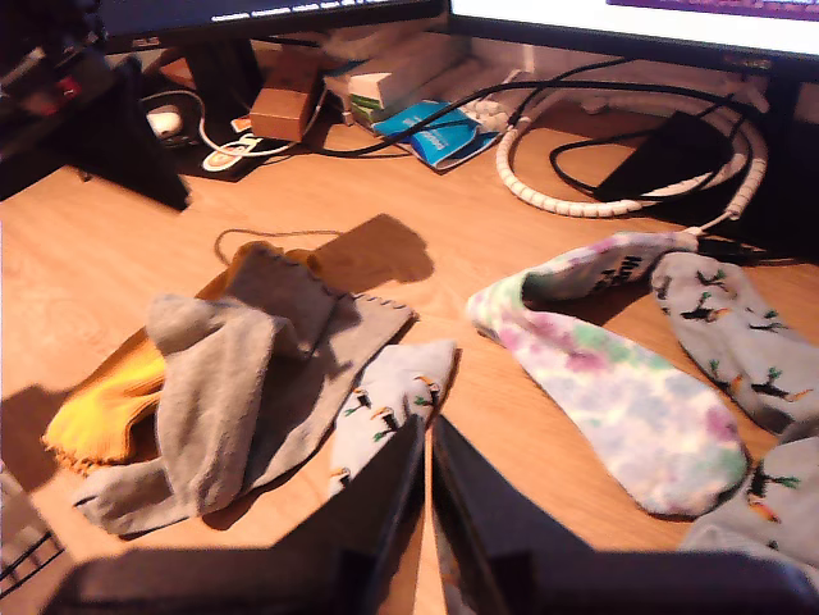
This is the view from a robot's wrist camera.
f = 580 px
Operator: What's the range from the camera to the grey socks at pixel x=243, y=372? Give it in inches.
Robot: 13.5
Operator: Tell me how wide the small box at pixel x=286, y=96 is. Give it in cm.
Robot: 6.5
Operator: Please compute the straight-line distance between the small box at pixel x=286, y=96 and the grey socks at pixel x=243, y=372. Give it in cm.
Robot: 40.6
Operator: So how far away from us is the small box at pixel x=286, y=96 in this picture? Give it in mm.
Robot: 641
